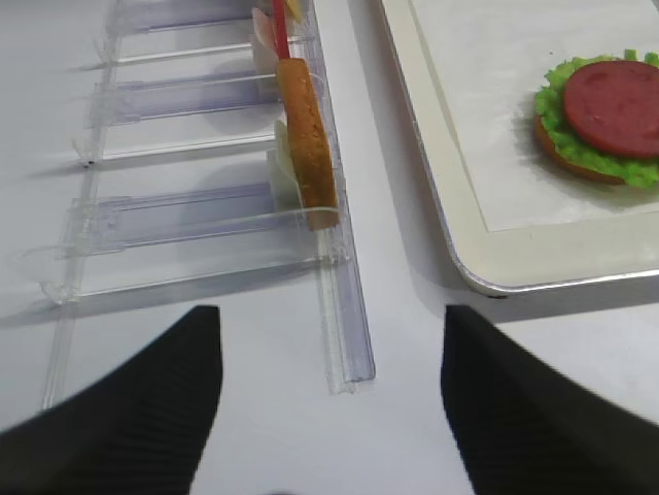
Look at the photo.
Where is the tomato slice near [618, 93] left-right relative to the gripper fingers, and how far? In centimetres, please. Count right as positive.
19.2
Estimate how much forward motion is left before the fingertips draw level with the tomato slice near [618, 93]. In centimetres, please.
24.2
In the tool frame, what's the up/down move from the current aim to the tomato slice near [618, 93]? In centimetres, please. Positive means up.
2.7
